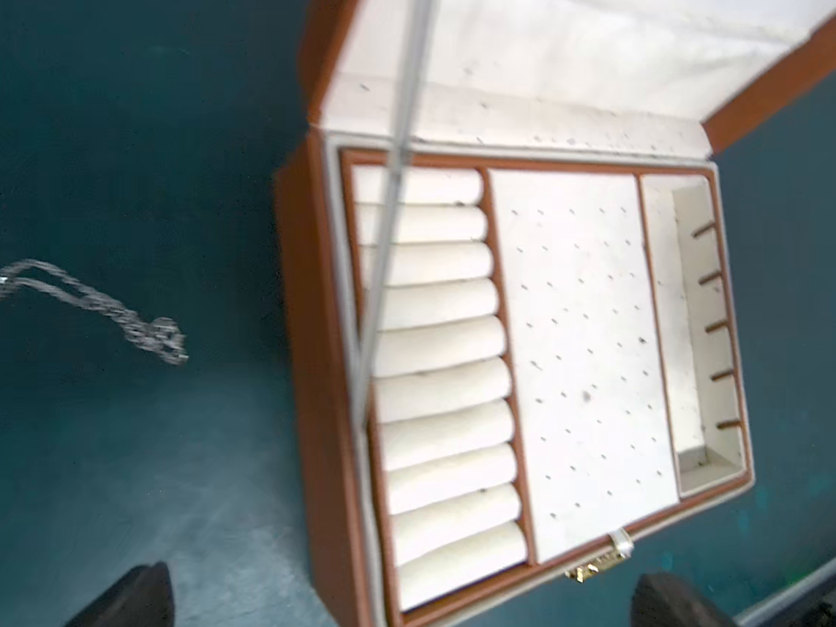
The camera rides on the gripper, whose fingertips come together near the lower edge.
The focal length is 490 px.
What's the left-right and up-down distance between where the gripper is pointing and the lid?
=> 3.1 inches right, 4.0 inches up.
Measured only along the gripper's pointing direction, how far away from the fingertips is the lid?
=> 5.7 inches.
